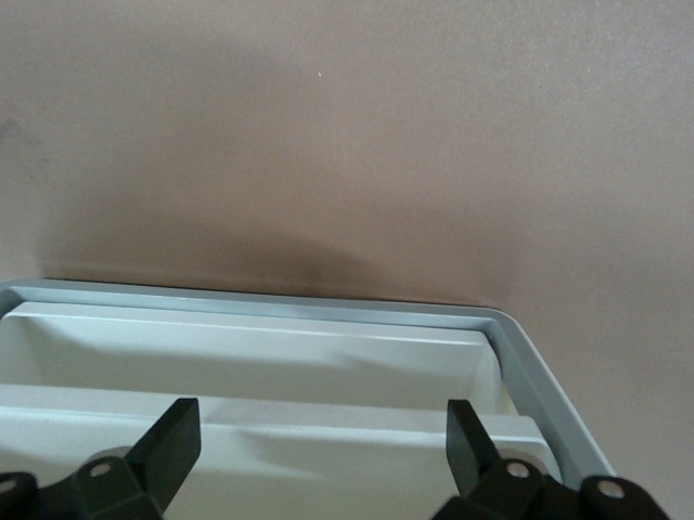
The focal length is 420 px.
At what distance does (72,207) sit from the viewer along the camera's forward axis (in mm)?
218

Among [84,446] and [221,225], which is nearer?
[84,446]

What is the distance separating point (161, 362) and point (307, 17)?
182 millimetres

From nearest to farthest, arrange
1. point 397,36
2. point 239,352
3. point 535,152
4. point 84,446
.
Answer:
point 84,446, point 397,36, point 535,152, point 239,352

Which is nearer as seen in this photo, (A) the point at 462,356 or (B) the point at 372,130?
(B) the point at 372,130

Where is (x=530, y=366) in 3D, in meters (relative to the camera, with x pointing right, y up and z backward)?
(0.083, -0.047, -0.192)

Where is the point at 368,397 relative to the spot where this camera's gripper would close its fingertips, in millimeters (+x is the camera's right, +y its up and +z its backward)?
(20, -10, -65)

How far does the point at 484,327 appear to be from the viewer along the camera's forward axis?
0.226 m

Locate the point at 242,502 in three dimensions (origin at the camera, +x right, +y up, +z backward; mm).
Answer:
(-42, -93, -162)

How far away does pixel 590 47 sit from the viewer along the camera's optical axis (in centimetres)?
17.8

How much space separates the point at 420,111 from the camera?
0.629ft

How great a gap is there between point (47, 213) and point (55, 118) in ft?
0.171

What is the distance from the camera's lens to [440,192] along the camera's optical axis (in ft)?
0.684

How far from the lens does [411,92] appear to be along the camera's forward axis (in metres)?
0.188

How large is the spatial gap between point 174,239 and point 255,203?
0.051 metres

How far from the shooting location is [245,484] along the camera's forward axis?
0.158 metres

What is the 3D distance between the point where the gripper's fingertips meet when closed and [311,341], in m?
0.056

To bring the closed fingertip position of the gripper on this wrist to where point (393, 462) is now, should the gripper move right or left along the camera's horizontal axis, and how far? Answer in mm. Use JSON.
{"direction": "right", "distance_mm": 26}

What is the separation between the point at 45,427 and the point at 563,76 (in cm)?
25.3

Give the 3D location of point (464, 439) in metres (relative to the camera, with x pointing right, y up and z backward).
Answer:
(0.035, -0.053, -0.127)

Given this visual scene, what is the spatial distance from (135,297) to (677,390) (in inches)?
12.87

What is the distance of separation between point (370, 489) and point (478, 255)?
127 millimetres

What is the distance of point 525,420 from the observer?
0.161 m

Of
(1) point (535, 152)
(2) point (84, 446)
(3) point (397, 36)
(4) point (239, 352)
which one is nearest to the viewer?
(2) point (84, 446)

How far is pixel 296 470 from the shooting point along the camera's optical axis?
15.5cm

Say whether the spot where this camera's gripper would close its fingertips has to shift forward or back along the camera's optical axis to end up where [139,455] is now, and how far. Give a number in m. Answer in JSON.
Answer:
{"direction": "back", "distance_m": 0.049}
